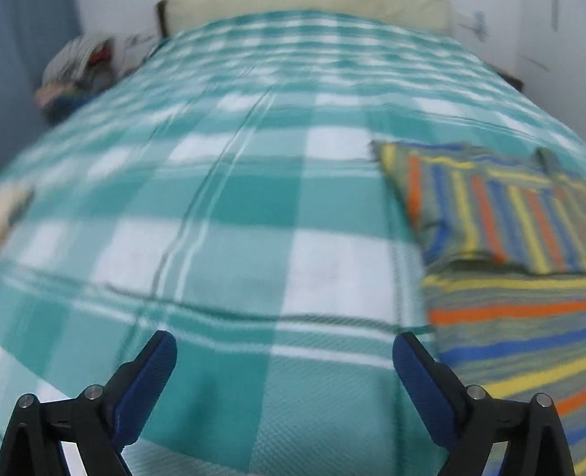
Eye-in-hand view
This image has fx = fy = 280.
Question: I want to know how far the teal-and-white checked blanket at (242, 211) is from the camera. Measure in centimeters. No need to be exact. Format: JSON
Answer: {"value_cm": 22}

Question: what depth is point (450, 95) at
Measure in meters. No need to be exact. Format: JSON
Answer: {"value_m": 0.43}

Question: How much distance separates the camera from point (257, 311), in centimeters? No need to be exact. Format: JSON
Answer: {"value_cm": 16}

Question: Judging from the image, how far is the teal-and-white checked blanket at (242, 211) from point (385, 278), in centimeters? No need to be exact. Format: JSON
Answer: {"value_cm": 12}

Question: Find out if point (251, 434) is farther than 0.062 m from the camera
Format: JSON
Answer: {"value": true}

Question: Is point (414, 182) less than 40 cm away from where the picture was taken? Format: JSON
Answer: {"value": true}

